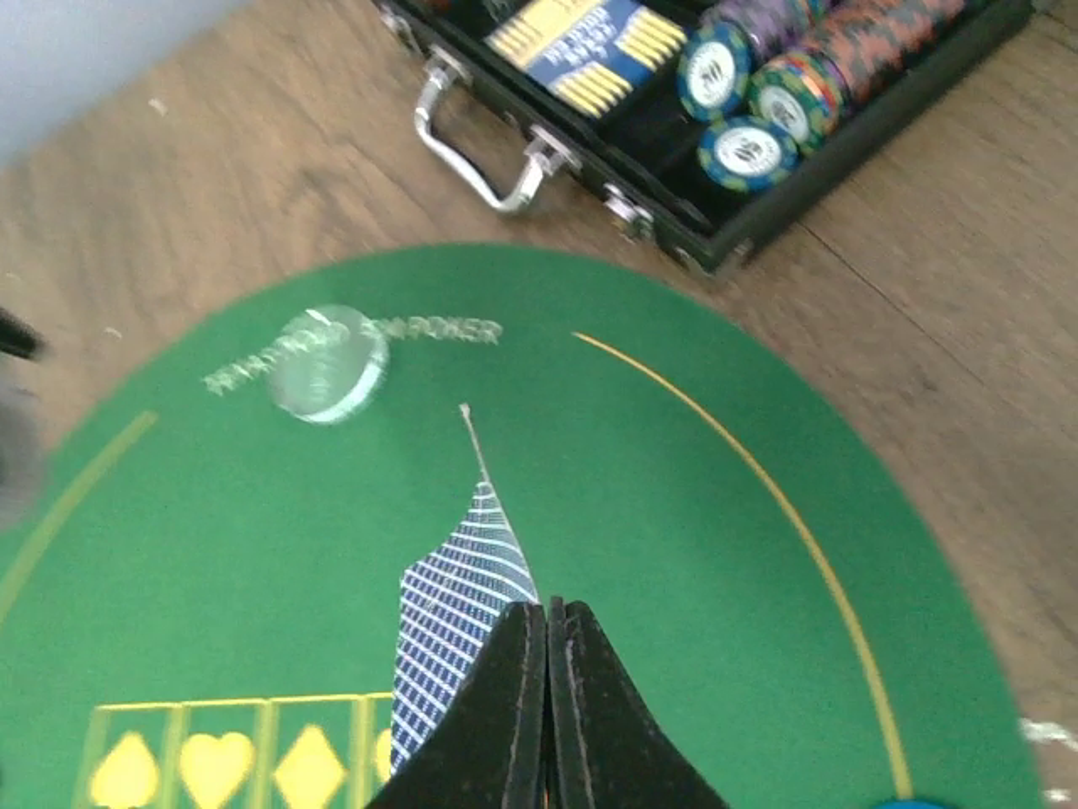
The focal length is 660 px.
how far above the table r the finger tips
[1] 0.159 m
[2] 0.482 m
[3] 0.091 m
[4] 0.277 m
[1] 0.159 m
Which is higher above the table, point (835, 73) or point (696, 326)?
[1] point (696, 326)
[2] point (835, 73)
[2] point (835, 73)
